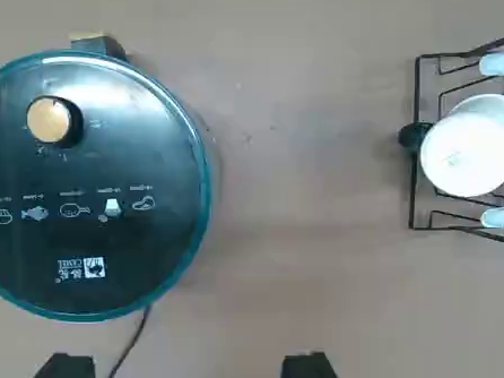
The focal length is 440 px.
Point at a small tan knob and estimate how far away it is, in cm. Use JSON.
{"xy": [49, 114], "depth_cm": 30.5}
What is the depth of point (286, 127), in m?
0.58
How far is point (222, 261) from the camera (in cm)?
60.9
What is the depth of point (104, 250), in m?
0.34
